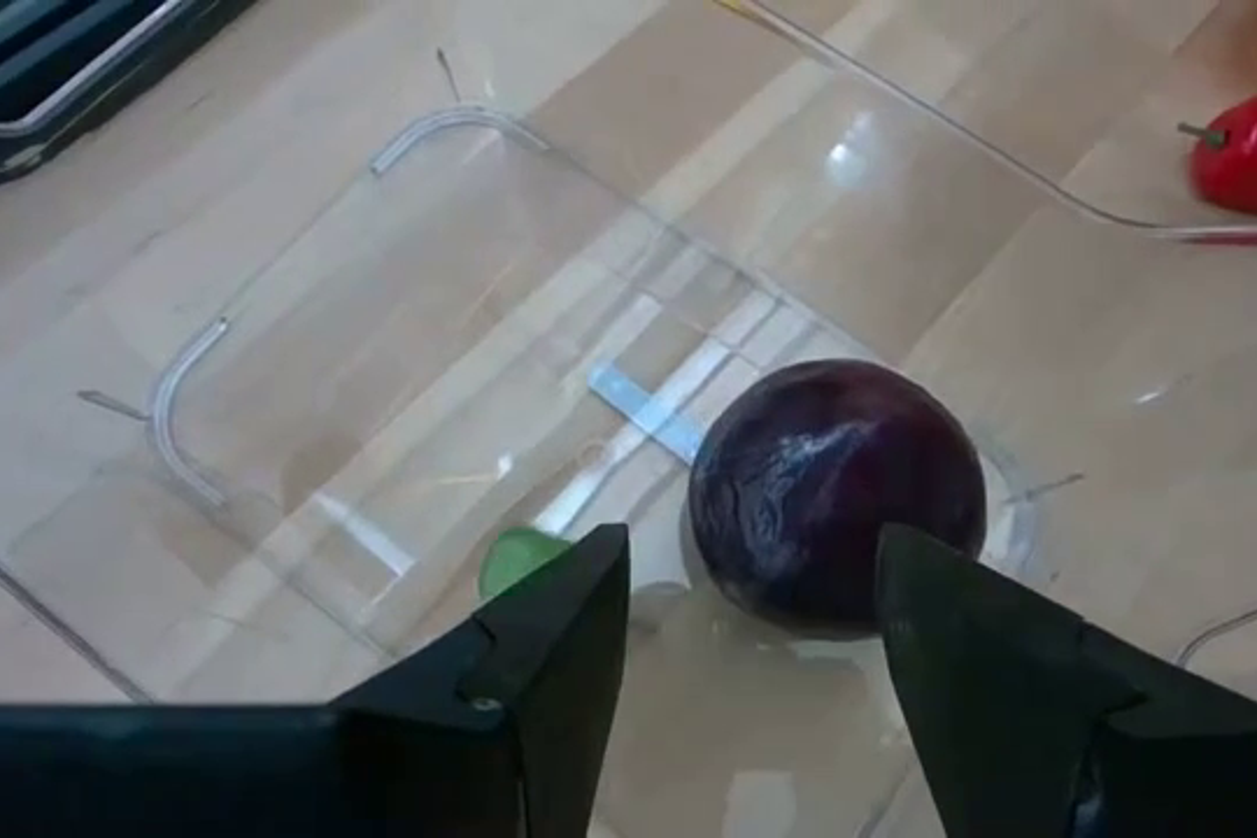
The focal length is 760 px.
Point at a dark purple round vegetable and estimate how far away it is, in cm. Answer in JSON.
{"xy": [836, 452], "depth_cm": 16.1}
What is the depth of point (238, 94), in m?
0.242
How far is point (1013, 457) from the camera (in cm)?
21.7
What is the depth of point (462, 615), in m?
0.198
